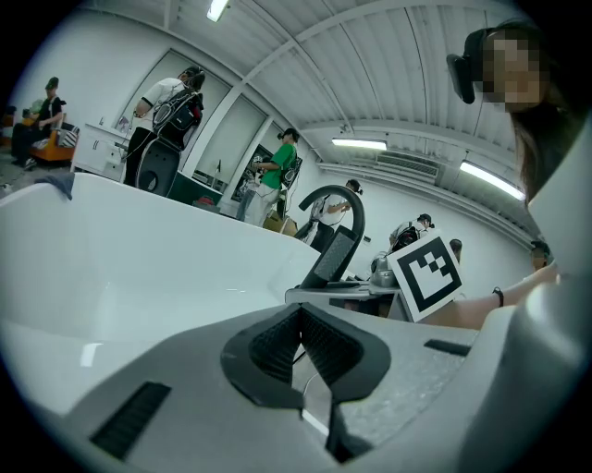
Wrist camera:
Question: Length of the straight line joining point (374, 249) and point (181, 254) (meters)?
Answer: about 3.388 meters

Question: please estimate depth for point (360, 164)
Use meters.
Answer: about 3.272 meters

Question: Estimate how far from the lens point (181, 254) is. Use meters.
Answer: about 0.624 meters

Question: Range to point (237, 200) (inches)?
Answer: about 120.9 inches

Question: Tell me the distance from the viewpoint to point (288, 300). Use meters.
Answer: about 0.167 meters

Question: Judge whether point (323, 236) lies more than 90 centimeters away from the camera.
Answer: yes

